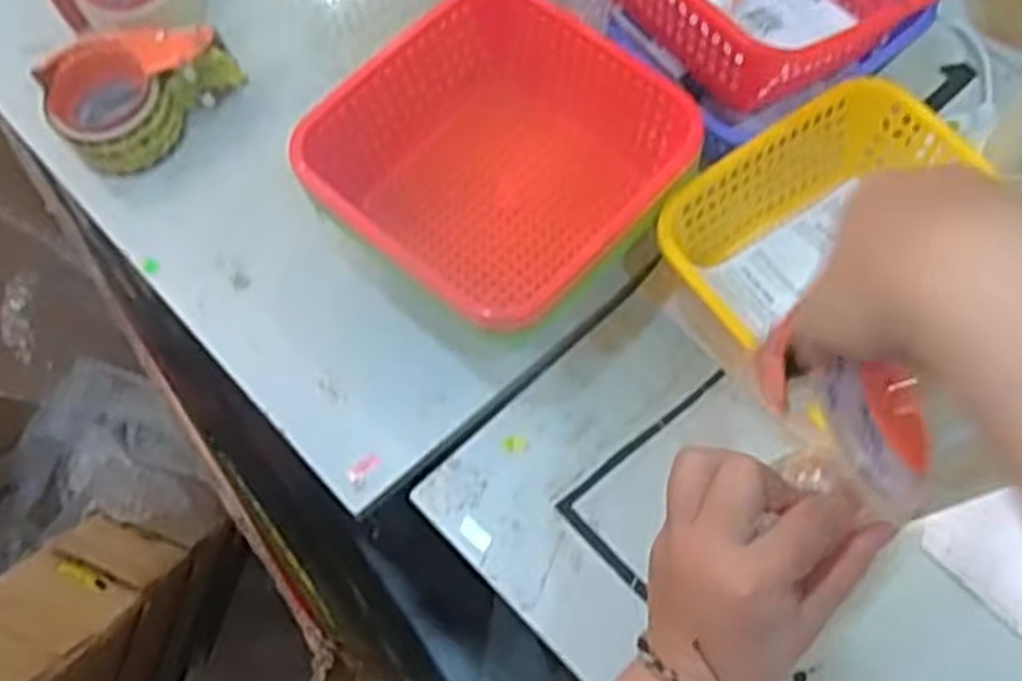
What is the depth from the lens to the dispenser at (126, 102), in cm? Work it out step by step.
Opposite edges: (33, 80), (245, 80)
True size across the view ≈ 17.0 cm
Size in pixels = 245 - 33 = 212 px
Focal length ≈ 980 px
Distance = focal length · true size / size in pixels = 980 · 17.0 / 212 = 78.6 cm
